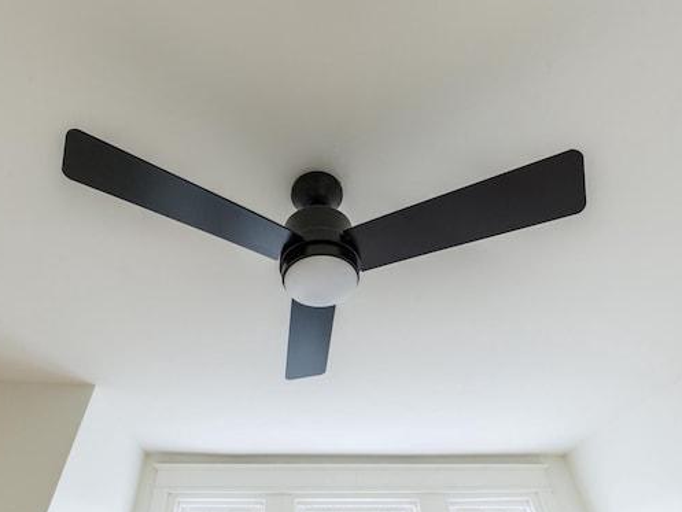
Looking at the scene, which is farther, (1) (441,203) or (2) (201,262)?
(2) (201,262)

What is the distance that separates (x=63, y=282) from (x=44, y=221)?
28cm

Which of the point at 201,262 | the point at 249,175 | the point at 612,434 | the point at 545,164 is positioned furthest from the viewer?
the point at 612,434

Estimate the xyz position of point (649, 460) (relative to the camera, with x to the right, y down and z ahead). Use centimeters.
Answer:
(163, 109, 228)

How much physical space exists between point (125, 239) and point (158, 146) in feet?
1.24

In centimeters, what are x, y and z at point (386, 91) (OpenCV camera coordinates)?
(10, -39, 101)

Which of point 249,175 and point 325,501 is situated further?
point 325,501

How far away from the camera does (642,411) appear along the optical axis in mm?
2317

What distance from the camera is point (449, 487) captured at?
8.79ft

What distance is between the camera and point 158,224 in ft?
4.03

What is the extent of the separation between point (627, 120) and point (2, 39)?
58.8 inches

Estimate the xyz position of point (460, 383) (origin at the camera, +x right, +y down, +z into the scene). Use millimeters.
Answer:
(579, 630, 2052)

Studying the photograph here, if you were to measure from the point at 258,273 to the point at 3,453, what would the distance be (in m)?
1.47

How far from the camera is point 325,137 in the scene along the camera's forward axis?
1077 mm

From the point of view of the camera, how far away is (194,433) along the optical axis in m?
2.37

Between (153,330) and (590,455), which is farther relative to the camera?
(590,455)

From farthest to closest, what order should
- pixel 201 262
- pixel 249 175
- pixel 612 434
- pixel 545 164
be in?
pixel 612 434, pixel 201 262, pixel 249 175, pixel 545 164

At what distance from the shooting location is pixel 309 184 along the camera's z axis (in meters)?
1.13

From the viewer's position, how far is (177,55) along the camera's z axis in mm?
916

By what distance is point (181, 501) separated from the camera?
8.14 feet

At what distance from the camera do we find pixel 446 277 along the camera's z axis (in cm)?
149

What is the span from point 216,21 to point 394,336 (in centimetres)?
130

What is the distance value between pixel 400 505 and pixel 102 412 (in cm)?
190
